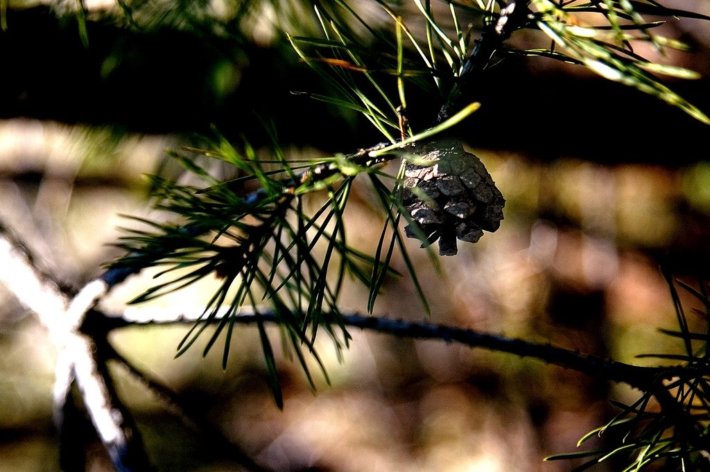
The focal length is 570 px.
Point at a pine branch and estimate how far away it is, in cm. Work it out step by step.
Location: (421, 333)
Edge pixels: (107, 316), (673, 371)
Apparent span = sqrt((673 - 107)**2 + (371 - 316)**2) = 569 px
Physical span ~ 21.0 cm
Distance = focal length * physical span / apparent span = 570 * 21.0 / 569 = 21.0 cm
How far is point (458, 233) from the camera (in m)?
0.145
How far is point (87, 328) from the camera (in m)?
0.205
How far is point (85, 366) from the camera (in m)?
0.201
